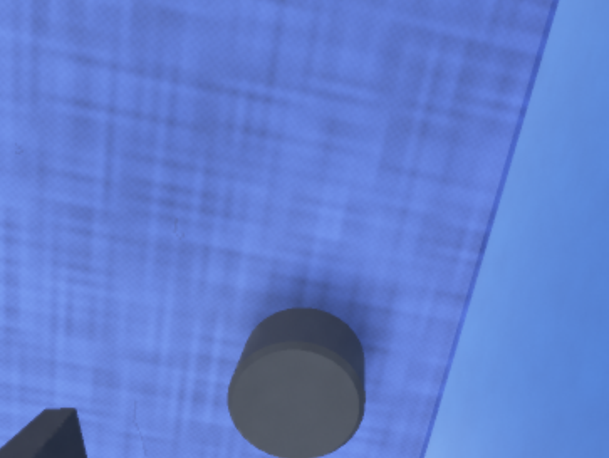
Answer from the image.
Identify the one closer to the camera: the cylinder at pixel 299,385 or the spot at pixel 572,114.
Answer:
the cylinder at pixel 299,385
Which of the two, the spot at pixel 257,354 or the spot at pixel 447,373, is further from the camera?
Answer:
the spot at pixel 447,373
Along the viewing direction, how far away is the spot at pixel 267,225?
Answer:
~13.8 cm
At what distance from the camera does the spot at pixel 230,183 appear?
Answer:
~13.6 cm
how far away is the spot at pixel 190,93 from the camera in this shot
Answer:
~13.2 cm
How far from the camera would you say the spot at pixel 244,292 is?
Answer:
~14.4 cm
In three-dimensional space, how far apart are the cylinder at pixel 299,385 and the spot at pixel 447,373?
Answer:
~4.4 cm
